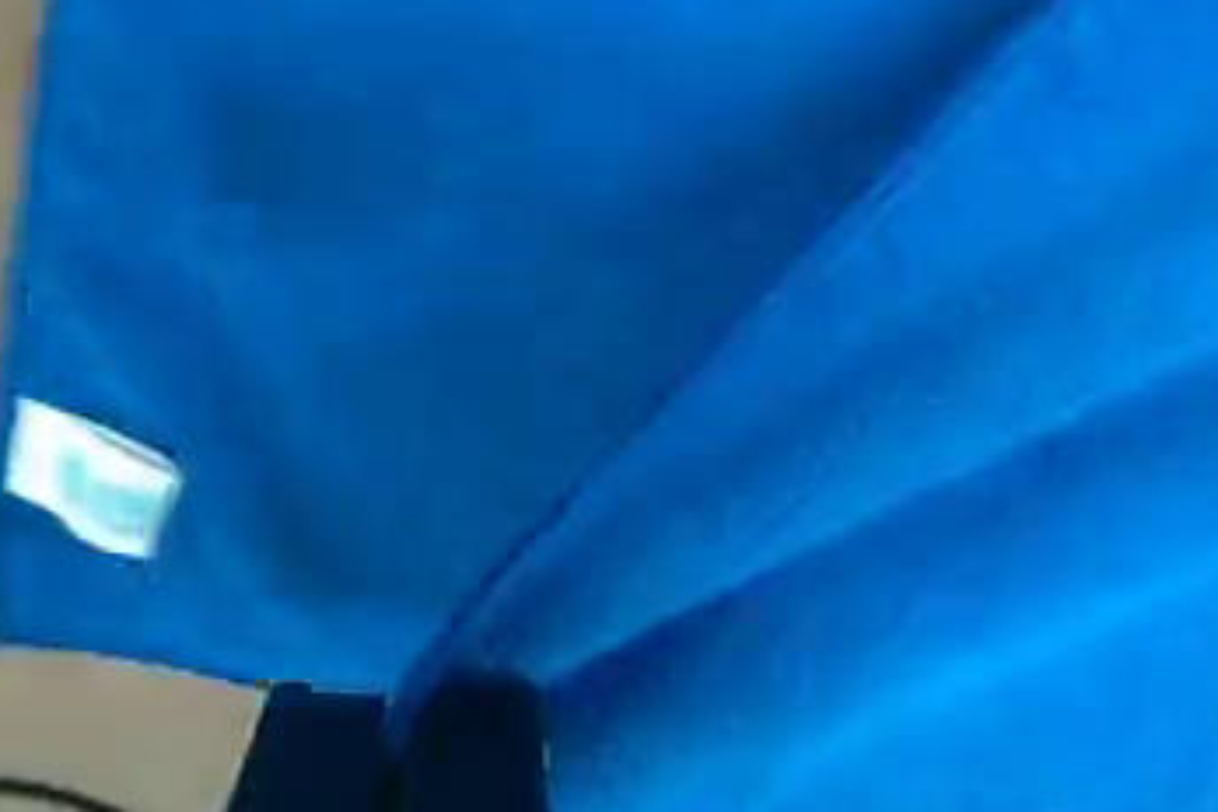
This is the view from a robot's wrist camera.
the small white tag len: 34 mm
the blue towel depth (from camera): 243 mm
